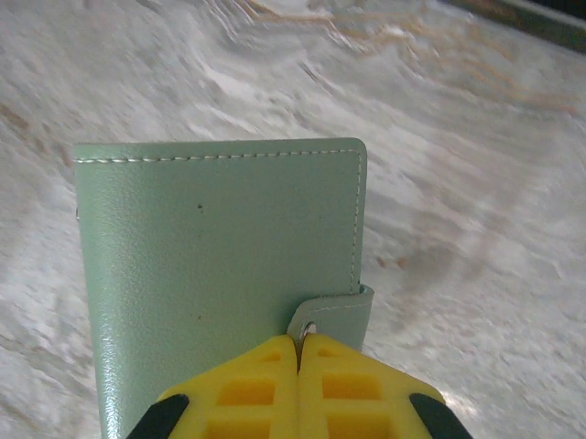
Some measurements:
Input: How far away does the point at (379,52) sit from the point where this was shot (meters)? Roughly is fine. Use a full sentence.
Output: In camera coordinates, the point at (379,52) has a depth of 0.14 m.
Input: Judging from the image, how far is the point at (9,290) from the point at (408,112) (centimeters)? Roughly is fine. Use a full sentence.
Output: Measured in 3D, the distance from the point at (9,290) to the point at (408,112) is 22 cm.
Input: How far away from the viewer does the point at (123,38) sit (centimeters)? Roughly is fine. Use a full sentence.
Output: In camera coordinates, the point at (123,38) has a depth of 17 cm.
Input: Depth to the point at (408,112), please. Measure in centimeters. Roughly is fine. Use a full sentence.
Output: The point at (408,112) is at a depth of 14 cm.
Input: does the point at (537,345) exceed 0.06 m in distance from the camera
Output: yep
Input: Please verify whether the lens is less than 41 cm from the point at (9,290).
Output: yep
